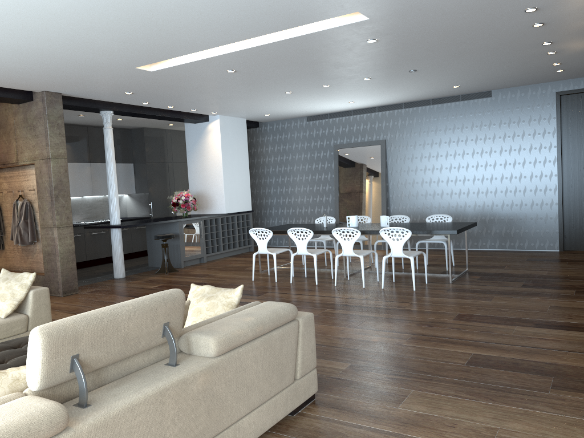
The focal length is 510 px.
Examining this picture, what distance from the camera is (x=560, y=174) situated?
892cm

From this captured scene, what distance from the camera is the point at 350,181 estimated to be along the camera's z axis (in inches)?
432

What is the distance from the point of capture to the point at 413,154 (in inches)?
405

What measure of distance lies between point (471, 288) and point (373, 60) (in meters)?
3.20

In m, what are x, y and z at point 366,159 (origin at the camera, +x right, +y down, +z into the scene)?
(1.59, -1.26, 10.78)

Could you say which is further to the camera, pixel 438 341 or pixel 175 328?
pixel 438 341

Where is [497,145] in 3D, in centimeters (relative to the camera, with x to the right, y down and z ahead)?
(383, -137, 944)

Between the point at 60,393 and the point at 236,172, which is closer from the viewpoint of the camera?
the point at 60,393

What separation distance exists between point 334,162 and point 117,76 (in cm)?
561

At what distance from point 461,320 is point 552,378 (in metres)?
1.53

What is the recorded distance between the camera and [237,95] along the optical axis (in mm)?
8470

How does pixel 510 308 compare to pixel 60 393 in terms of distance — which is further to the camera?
pixel 510 308

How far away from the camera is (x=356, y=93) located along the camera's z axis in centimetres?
896

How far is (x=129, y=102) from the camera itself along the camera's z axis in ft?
28.2

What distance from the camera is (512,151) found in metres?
9.31

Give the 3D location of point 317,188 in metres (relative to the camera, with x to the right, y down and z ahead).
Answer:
(0.59, -0.69, 11.52)

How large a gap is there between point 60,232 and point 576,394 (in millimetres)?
6758

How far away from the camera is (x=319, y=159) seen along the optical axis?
450 inches

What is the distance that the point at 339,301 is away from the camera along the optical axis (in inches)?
242

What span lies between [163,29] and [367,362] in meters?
3.58

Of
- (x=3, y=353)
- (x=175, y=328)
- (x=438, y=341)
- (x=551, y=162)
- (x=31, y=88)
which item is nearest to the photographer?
(x=175, y=328)

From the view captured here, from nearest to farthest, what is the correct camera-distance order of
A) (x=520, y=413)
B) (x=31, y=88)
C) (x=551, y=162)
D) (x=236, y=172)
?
(x=520, y=413), (x=31, y=88), (x=551, y=162), (x=236, y=172)

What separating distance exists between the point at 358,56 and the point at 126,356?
507 centimetres
